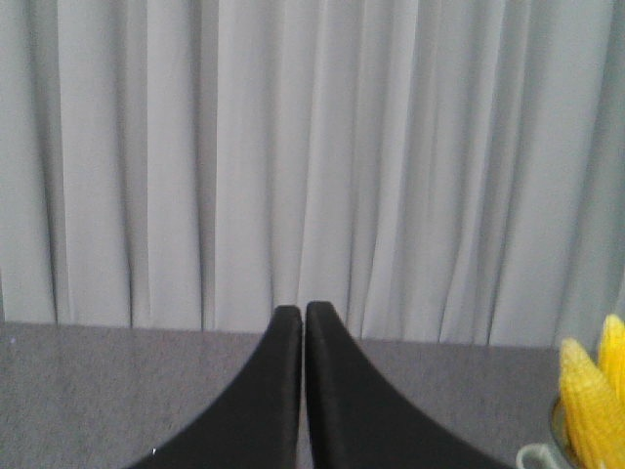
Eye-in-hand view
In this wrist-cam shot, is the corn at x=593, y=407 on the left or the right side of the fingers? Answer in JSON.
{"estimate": "right"}
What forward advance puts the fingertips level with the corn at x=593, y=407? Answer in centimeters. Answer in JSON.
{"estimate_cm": 19.9}
